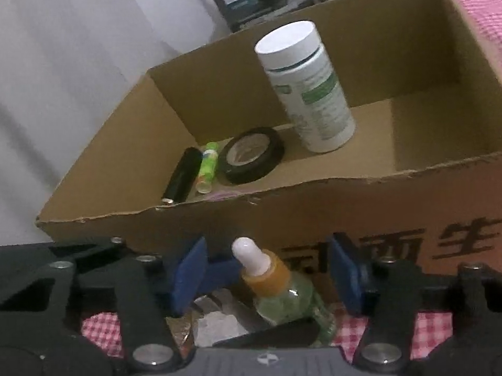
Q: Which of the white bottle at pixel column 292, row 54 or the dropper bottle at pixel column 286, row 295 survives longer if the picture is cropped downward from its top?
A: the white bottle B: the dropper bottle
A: B
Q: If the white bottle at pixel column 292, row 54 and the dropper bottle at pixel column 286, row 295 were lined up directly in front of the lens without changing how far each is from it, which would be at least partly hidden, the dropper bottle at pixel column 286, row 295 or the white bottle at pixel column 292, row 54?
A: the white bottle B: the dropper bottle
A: A
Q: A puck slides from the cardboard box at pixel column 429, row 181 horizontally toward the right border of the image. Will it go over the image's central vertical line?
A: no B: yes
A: A
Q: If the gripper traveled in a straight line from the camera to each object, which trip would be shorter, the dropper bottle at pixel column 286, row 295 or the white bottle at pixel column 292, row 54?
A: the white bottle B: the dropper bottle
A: B
